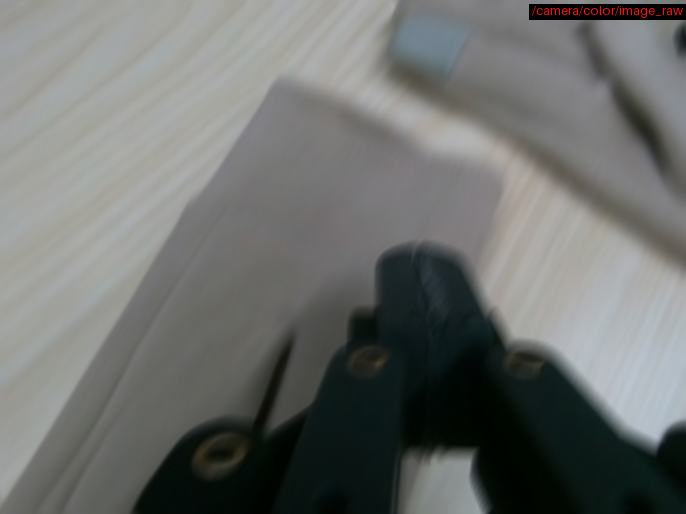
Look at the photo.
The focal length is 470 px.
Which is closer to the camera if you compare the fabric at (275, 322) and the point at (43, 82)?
fabric at (275, 322)
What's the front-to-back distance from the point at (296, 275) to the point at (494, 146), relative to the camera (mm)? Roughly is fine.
27
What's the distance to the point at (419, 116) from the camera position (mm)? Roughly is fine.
174
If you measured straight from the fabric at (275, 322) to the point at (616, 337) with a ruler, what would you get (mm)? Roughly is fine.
104
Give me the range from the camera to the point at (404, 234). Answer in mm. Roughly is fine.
150
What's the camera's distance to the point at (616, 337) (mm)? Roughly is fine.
139
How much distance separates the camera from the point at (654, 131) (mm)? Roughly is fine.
154
